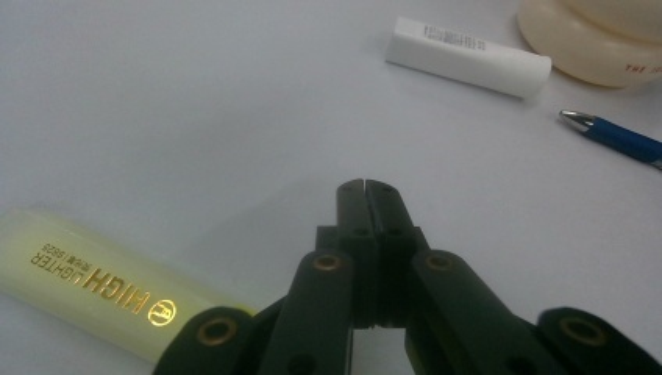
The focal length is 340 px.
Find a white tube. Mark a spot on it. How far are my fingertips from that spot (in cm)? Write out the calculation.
Where the fingertips would meet: pixel (360, 210), depth ≈ 11.4 cm
White tube: pixel (469, 55), depth ≈ 18.6 cm
Ahead = object depth − fingertip depth = 18.6 − 11.4 = 7.2 cm
Right of the fingertips ≈ 6.6 cm
Down from the fingertips ≈ -8.0 cm
Total distance = √(ahead² + right² + down²) = √(7.2² + 6.6² + (-8.0)²) = 12.6 cm
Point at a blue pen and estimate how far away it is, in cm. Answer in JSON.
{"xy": [617, 136], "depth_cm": 18.5}
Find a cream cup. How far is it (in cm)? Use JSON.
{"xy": [600, 39], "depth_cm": 19.6}
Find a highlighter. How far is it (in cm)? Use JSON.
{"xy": [100, 294], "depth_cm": 10.2}
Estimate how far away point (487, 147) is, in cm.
17.8
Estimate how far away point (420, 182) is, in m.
0.159
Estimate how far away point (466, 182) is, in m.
0.163
